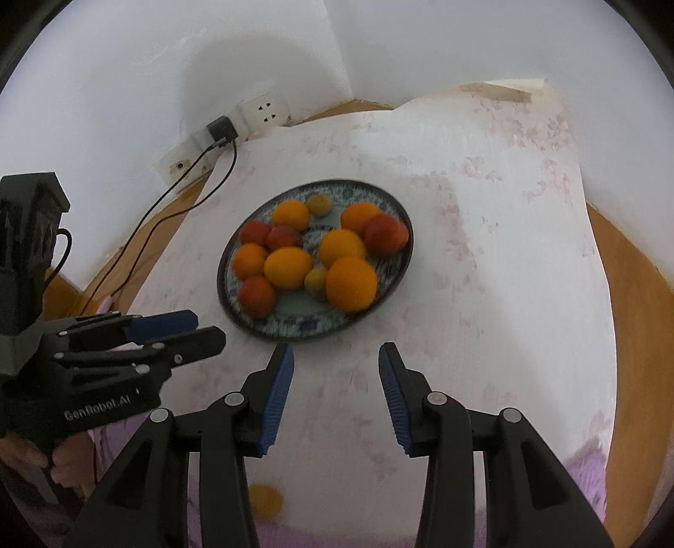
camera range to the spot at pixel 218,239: 287 mm.
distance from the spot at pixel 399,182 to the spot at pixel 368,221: 105 mm.
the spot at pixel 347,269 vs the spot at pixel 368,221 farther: The spot at pixel 368,221.
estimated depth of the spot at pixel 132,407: 71 mm.
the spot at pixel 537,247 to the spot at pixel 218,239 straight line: 338 mm.
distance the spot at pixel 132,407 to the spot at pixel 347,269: 140 mm.
